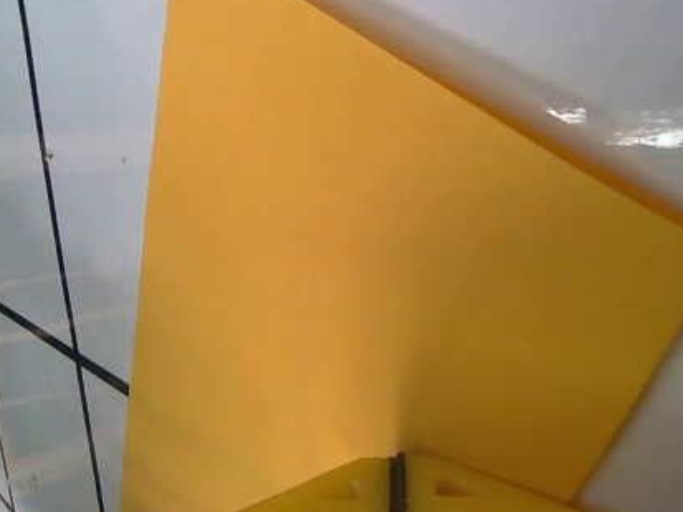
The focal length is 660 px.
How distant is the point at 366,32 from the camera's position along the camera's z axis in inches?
3.23

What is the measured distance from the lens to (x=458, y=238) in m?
0.077

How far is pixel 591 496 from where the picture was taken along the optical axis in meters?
0.072

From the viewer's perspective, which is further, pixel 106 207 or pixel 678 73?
pixel 106 207

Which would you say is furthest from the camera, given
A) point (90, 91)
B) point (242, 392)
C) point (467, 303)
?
point (90, 91)

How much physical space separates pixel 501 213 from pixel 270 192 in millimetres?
42

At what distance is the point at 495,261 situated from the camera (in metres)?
0.074

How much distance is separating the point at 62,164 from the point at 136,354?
0.051m

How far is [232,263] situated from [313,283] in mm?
21

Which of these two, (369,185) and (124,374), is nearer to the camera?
(369,185)

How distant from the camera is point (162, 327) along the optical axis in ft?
0.456

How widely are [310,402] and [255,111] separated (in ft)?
0.153

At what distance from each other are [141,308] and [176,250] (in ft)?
0.078

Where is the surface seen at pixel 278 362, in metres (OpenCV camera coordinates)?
(-0.010, 0.018, 0.110)

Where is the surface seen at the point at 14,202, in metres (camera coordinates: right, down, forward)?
(-0.095, -0.016, 0.197)

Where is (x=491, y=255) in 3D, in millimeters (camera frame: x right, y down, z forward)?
(17, 0, 74)

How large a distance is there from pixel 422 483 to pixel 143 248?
0.083m

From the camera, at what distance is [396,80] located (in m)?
0.079

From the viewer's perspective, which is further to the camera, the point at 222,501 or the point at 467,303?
the point at 222,501

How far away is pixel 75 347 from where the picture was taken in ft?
0.607

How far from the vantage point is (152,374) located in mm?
148

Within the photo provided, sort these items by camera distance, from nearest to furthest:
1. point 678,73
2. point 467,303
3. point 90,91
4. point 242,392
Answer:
point 678,73
point 467,303
point 242,392
point 90,91

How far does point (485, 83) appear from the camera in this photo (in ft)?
0.233
